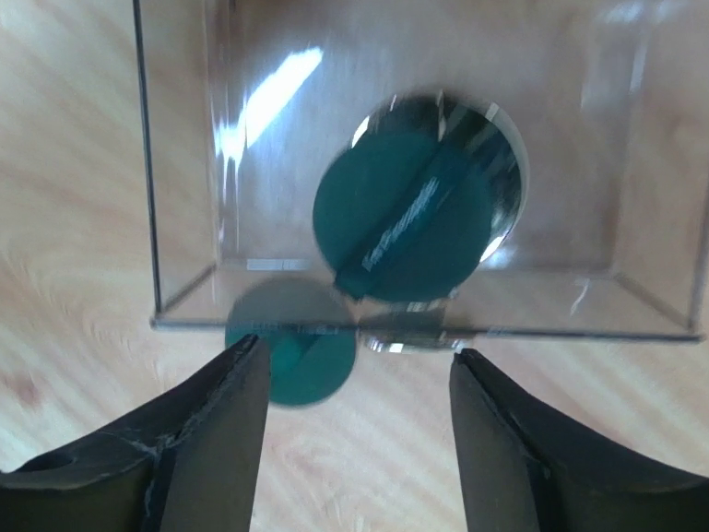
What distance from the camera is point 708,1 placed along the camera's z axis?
21.0cm

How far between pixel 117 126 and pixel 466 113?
0.450 feet

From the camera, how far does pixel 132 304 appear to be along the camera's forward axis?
9.67 inches

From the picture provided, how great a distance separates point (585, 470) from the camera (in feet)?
0.231

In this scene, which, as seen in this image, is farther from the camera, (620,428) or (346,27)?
(620,428)

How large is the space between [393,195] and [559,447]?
9.7 centimetres

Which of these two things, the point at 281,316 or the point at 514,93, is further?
the point at 281,316

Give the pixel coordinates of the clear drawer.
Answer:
(154, 137)

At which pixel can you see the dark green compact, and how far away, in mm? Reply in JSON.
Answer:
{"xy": [288, 361], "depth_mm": 236}

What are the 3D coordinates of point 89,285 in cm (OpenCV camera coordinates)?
(-10.9, 0.8, 24.5)

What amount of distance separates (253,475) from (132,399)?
5.75 inches

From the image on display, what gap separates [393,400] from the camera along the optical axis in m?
0.248

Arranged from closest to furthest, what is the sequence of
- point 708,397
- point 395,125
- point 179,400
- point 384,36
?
1. point 179,400
2. point 395,125
3. point 384,36
4. point 708,397

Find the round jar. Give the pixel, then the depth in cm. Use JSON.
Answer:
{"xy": [418, 215], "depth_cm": 16.5}

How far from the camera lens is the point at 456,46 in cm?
21.8

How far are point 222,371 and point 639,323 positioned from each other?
0.182 metres

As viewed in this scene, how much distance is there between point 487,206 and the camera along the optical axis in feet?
0.545

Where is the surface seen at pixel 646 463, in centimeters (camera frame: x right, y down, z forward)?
(3.8, 2.6, 7.5)

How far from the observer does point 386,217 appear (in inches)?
6.55

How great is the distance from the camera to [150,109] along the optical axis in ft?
0.749
